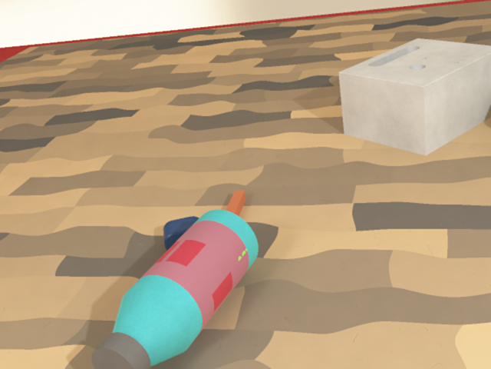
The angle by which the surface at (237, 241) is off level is 57 deg.
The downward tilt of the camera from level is 26 deg.
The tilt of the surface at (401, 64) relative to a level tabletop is 0 deg.
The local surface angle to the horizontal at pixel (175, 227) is 1 deg.
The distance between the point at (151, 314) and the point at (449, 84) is 36 centimetres.
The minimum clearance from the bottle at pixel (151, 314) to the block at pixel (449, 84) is 22 centimetres.
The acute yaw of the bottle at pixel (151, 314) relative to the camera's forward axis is 30 deg.
